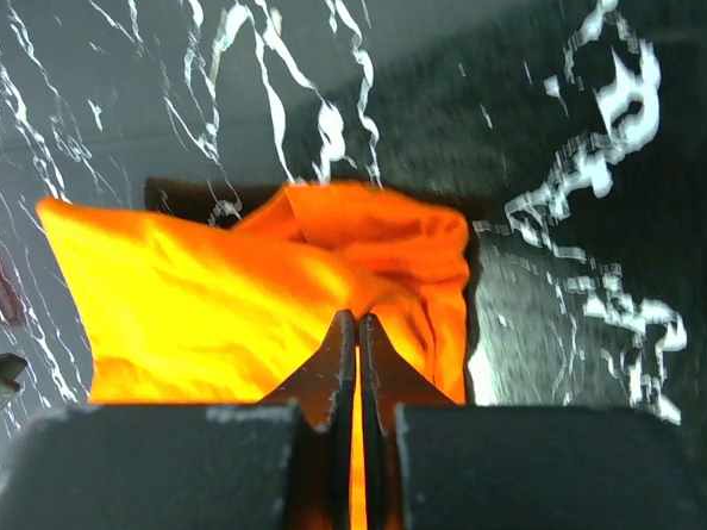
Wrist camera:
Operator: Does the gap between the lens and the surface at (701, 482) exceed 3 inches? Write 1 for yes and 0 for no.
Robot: 1
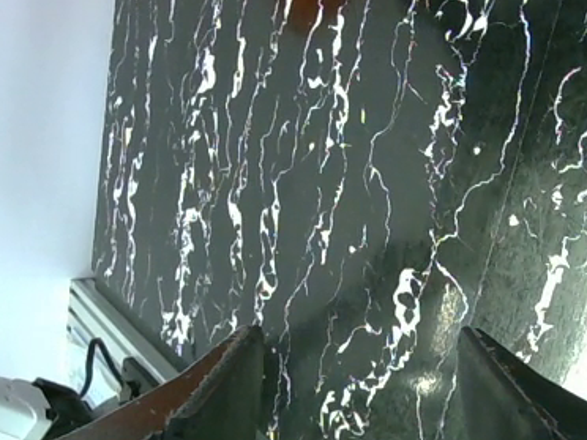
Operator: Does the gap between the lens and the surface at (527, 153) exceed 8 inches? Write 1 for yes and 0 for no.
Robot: 1
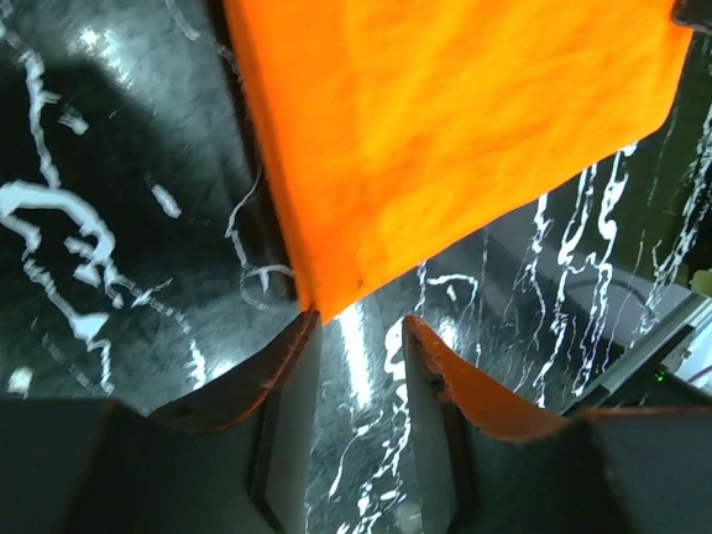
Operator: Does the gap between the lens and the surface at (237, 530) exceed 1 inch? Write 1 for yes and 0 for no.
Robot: 1
